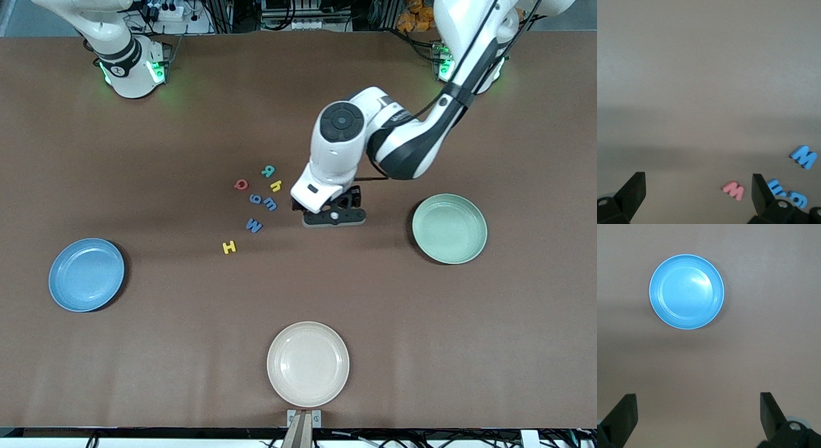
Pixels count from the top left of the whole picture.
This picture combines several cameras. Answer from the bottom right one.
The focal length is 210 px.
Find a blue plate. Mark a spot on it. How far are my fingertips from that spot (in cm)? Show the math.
Where the fingertips would meet: at (699, 395), depth ≈ 16.4 cm
Blue plate: at (686, 292), depth ≈ 57.0 cm
Forward = object depth - fingertip depth = 57.0 - 16.4 = 40.6 cm
Right of the fingertips ≈ -6.2 cm
Down from the fingertips ≈ -13.3 cm
Straight-line distance = sqrt(forward^2 + right^2 + down^2) = sqrt(40.6^2 + (-6.2)^2 + (-13.3)^2) = 43.2 cm
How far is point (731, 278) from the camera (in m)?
0.570
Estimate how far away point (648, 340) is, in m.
0.593
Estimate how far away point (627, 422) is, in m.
0.131
